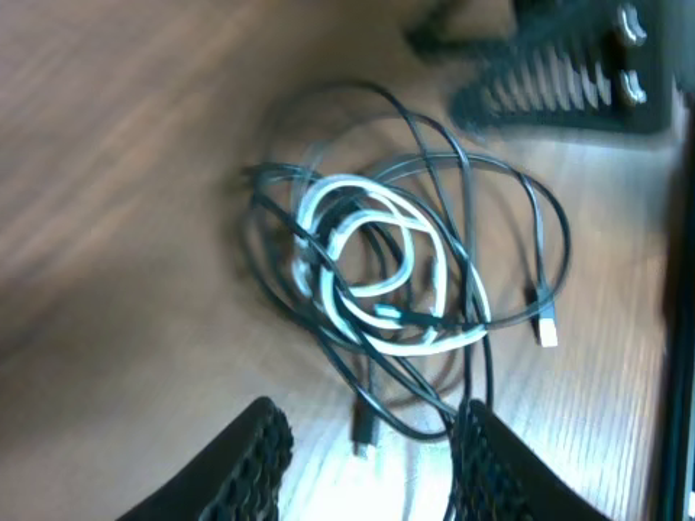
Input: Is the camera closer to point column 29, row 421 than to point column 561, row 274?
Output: Yes
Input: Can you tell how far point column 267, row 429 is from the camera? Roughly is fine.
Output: 82 mm
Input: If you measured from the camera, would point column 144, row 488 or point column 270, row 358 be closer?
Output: Point column 144, row 488
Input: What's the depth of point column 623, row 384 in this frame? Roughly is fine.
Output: 330 mm
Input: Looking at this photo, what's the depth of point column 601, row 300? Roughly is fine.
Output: 347 mm
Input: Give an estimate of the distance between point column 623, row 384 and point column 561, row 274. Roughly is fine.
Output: 91 mm
